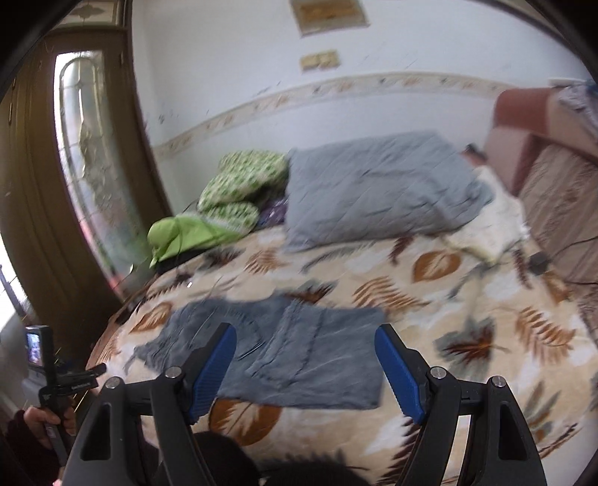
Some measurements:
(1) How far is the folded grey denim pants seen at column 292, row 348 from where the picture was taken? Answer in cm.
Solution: 36.1 cm
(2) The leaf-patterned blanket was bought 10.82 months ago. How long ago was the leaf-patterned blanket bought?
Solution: The leaf-patterned blanket was bought 10.82 months ago.
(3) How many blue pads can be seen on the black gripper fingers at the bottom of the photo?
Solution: Two
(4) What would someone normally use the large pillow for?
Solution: Resting the head on
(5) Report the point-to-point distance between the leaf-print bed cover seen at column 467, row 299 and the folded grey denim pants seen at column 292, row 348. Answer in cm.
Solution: 33.4 cm
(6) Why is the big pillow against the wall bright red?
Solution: The big pillow against the wall is actually grey, not bright red.
